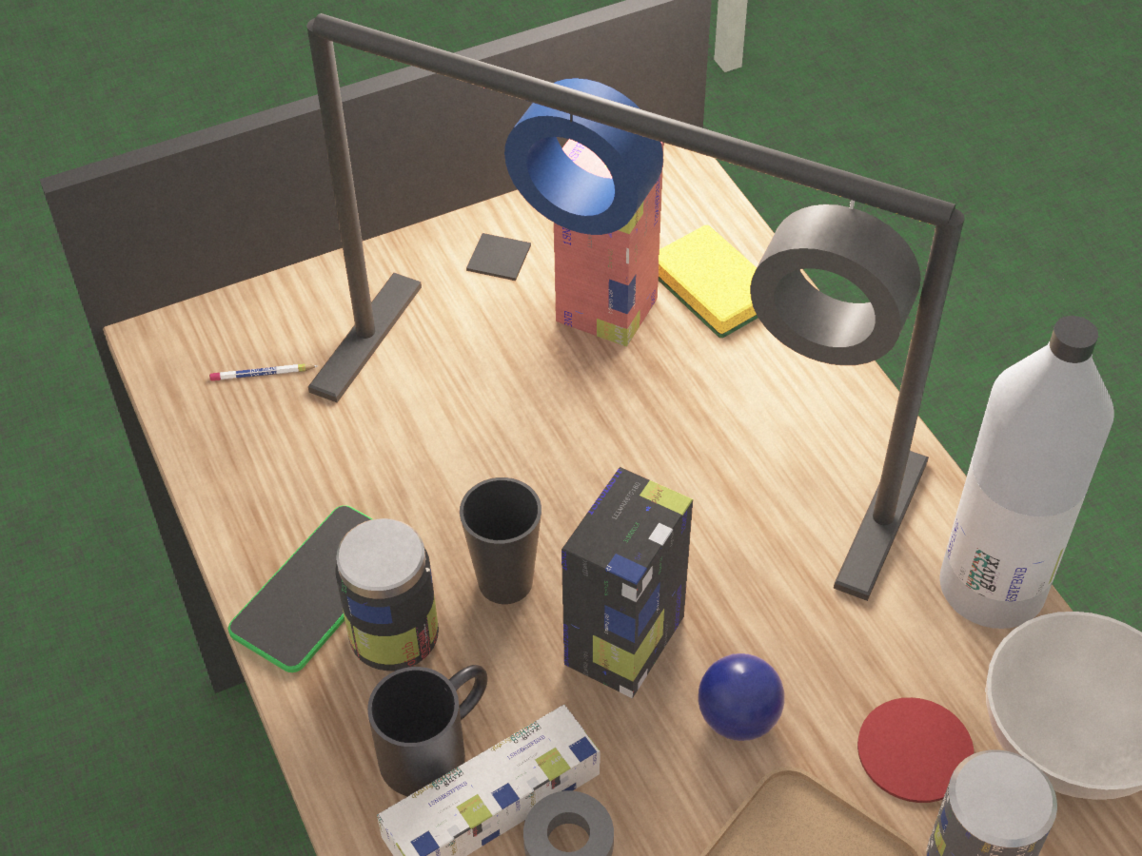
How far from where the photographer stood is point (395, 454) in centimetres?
150.0

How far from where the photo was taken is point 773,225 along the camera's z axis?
2.64m

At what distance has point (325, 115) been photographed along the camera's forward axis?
4.475ft

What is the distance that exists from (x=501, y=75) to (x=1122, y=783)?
0.71 metres

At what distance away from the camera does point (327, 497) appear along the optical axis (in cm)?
147.0

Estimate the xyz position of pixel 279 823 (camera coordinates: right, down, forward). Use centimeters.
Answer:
(-34.6, 47.0, 200.8)

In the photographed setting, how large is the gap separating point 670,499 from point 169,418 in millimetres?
515

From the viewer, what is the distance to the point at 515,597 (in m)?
1.39

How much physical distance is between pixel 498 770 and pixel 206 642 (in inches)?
34.01

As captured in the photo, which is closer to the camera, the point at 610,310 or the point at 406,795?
the point at 406,795

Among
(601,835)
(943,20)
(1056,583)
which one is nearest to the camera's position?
(601,835)

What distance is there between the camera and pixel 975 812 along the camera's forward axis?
3.797ft

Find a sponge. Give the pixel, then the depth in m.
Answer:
(709, 280), 1.594 m

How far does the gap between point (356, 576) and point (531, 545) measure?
0.15 metres

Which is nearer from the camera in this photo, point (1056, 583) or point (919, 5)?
point (1056, 583)

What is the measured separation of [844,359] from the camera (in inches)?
48.98

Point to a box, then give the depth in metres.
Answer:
(492, 789), 1.250 metres

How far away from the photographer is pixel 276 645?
53.78 inches

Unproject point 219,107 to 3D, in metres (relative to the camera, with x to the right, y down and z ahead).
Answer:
(-0.589, -0.538, 2.829)
